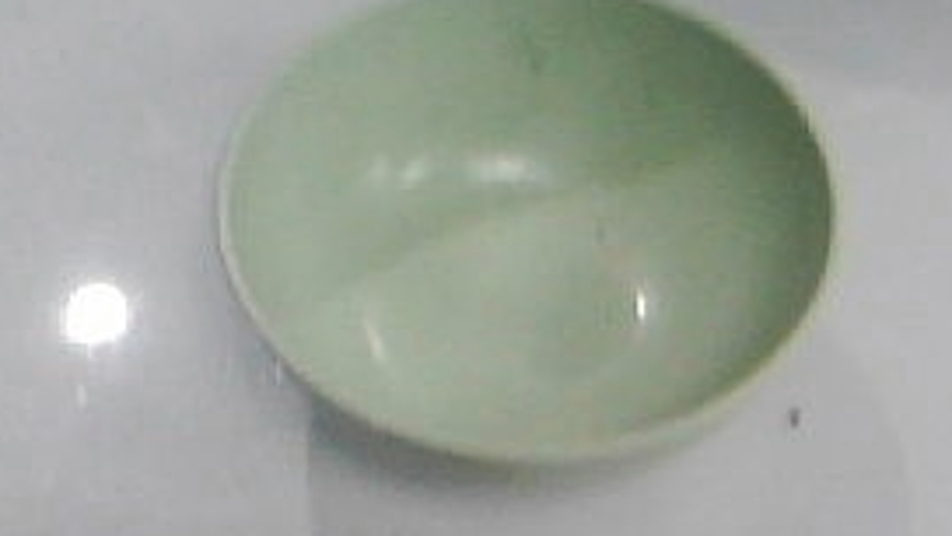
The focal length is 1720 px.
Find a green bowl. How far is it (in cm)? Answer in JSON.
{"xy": [526, 211], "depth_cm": 44.4}
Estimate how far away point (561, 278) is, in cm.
43.1
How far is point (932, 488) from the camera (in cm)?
40.6
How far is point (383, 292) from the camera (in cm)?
42.8
